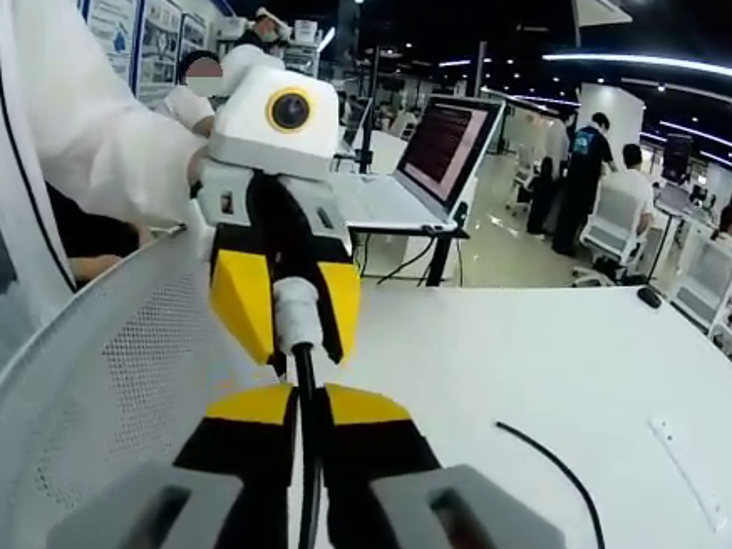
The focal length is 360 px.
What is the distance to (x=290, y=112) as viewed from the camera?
0.593ft

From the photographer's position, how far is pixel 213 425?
0.079 metres

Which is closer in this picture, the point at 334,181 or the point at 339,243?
the point at 339,243

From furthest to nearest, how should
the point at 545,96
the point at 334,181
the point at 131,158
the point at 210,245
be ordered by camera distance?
the point at 545,96 > the point at 334,181 > the point at 131,158 > the point at 210,245

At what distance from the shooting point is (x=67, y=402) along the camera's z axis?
0.129 meters

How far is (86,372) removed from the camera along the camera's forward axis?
149mm

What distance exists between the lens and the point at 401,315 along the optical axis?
617mm

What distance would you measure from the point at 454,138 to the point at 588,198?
9.813ft

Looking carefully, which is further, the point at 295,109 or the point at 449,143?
the point at 449,143

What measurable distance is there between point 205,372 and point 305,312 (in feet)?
0.622

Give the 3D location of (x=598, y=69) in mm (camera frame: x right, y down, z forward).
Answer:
(4032, -3110, 4143)

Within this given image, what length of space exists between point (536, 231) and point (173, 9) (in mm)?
4348

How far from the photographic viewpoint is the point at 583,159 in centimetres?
277.3

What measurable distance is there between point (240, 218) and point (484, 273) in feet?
8.729

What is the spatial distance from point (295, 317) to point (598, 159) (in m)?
3.559

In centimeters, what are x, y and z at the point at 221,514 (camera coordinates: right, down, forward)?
(-2.3, 4.5, 4.9)

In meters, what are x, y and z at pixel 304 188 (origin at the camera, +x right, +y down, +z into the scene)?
(-0.036, -0.051, 0.202)

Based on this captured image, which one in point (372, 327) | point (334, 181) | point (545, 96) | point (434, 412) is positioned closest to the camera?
point (434, 412)

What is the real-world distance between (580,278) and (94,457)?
10.515 ft

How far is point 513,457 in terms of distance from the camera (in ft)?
1.213

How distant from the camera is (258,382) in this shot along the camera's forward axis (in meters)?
0.368

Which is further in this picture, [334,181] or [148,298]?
[334,181]

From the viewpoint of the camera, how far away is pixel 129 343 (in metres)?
0.192
